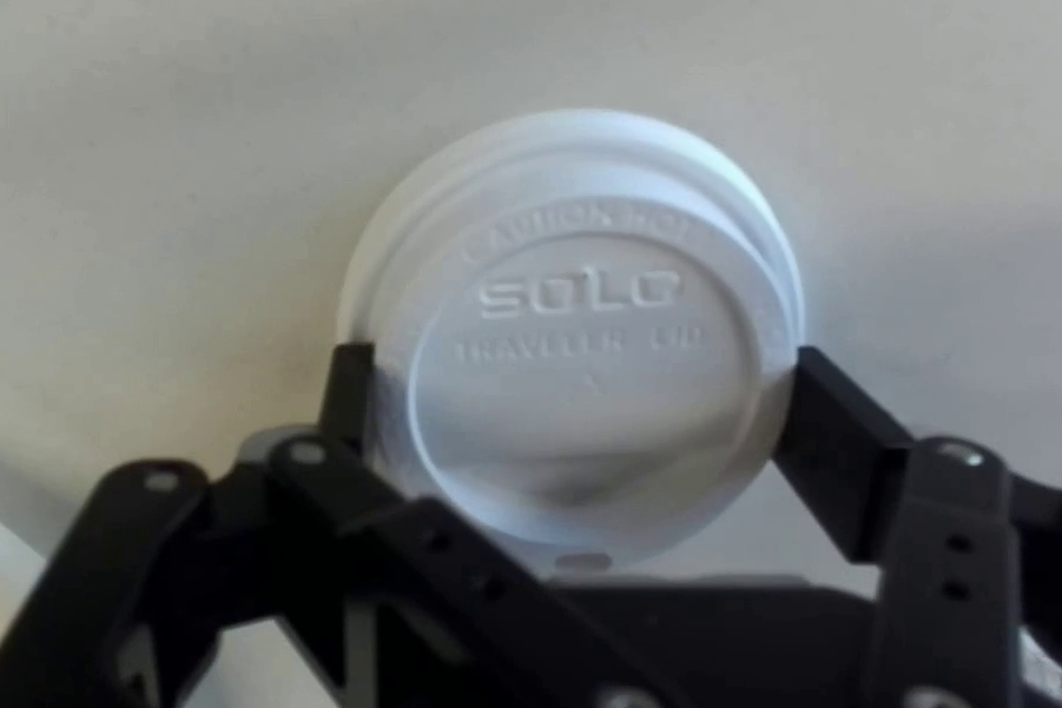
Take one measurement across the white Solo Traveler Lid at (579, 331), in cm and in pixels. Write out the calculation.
Real size ≈ 8.3 cm
Opposite edges: (378, 213), (774, 445)
Size in the image = √((774 - 378)² + (445 - 213)²) = 459 px
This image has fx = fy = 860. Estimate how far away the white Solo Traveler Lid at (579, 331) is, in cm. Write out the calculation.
Depth = focal length · real size / size in the image = 860 · 8.3 / 459 = 15.6 cm
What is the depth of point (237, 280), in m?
0.17
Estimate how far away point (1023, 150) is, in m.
0.16
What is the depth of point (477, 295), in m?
0.15
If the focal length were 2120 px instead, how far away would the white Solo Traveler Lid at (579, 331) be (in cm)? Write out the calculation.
Depth = focal length · real size / size in the image = 2120 · 8.3 / 459 = 38.3 cm
